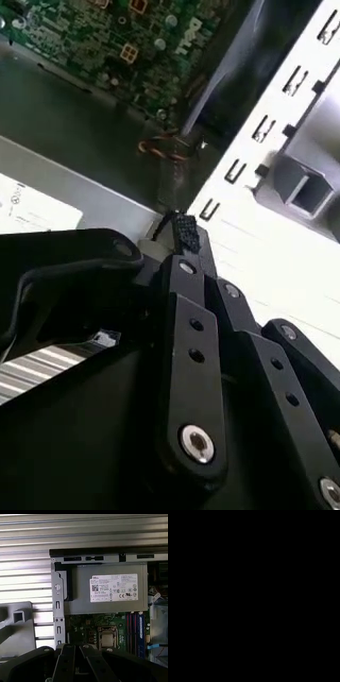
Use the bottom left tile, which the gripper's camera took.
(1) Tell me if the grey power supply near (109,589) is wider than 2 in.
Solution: Yes.
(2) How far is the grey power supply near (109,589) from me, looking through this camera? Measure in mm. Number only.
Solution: 222
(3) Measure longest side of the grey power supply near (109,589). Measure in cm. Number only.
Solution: 12.0
